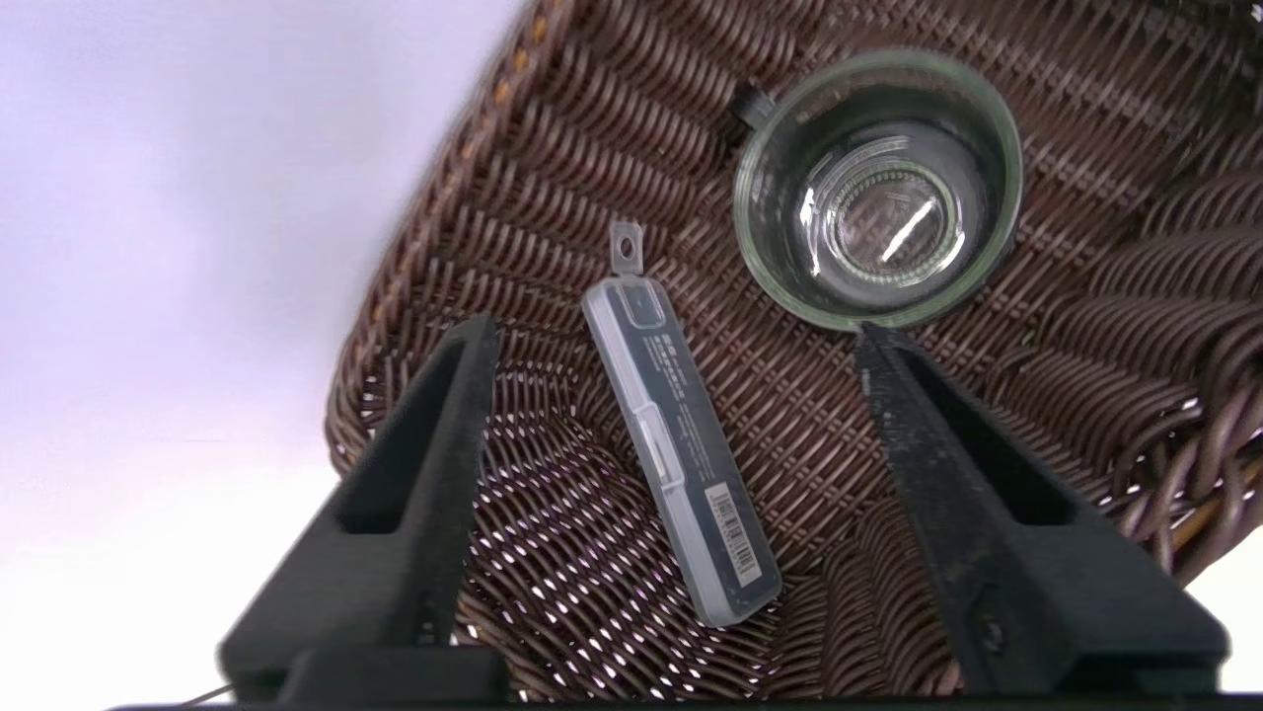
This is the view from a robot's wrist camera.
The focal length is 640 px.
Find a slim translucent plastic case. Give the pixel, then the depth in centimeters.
column 677, row 434, 22.4 centimetres

